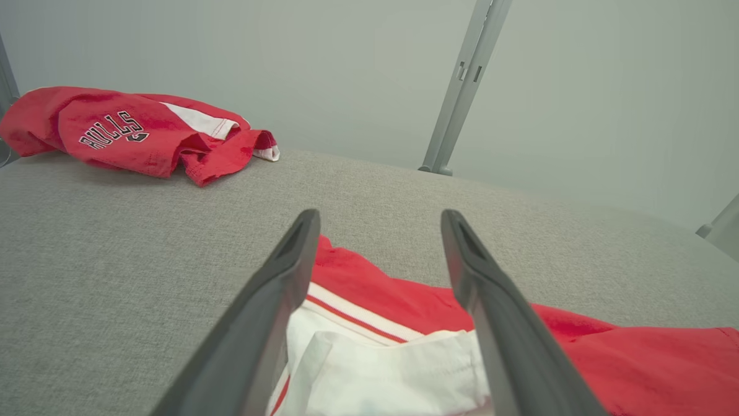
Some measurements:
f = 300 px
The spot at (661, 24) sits 57 centimeters from the camera.
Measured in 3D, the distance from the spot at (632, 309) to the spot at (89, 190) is 54 centimeters.
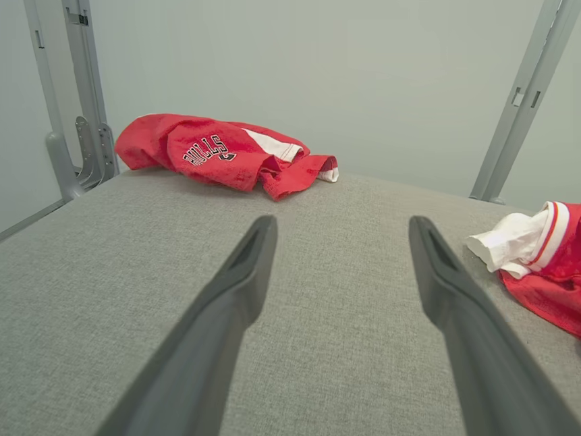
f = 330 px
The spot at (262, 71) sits 67 centimeters from the camera.
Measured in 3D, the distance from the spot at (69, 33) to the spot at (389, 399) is 89 centimeters.
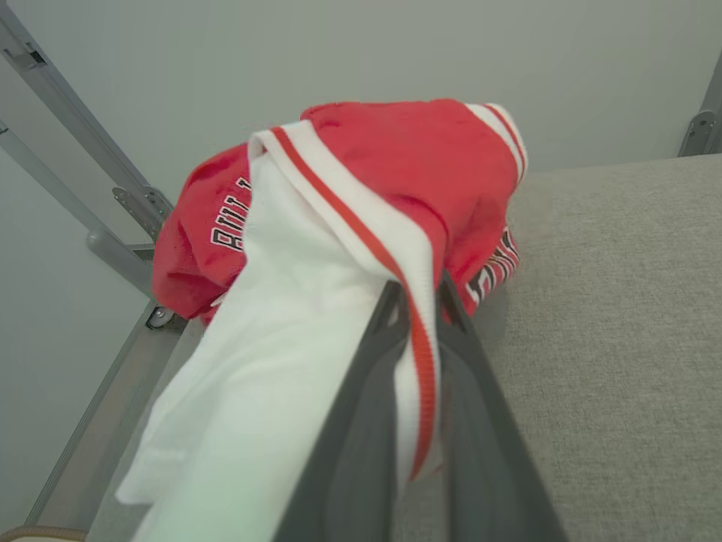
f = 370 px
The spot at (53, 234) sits 56 centimeters from the camera.
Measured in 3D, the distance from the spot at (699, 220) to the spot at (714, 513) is 17 centimeters.
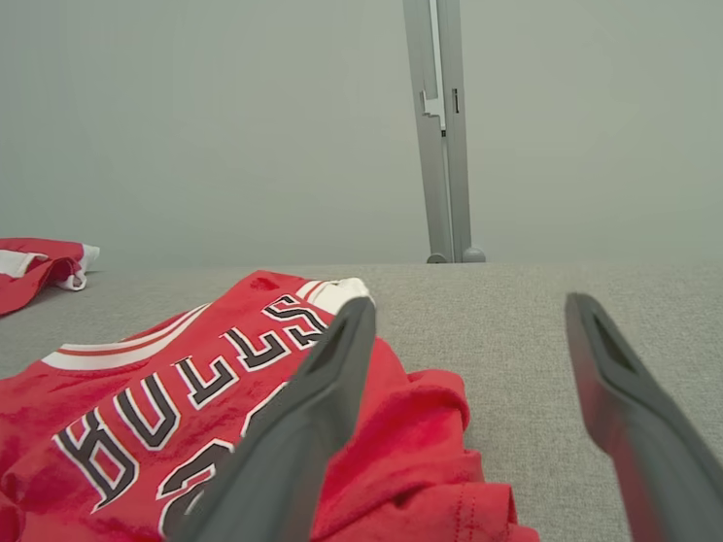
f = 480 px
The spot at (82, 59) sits 75 centimeters from the camera.
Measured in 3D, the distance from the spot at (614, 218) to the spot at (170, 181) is 67 centimeters.
